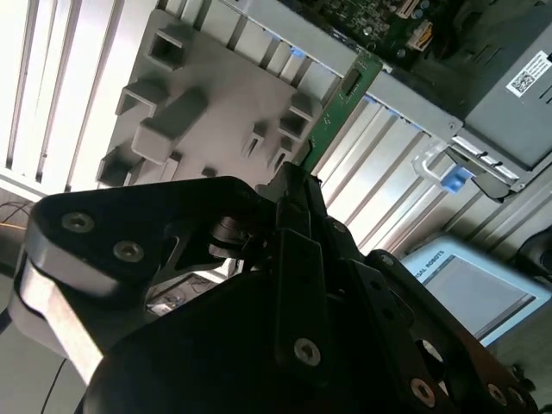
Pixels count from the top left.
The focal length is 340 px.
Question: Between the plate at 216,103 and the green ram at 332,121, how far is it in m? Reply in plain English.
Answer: Best guess: 0.257 m.

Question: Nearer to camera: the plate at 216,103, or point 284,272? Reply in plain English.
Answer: Point 284,272, I think.

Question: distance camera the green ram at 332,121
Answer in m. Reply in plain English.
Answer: I'd say 0.164 m.

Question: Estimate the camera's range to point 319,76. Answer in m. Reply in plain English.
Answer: Estimated at 0.375 m.

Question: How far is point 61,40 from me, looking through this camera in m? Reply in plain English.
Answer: About 0.370 m from the camera.

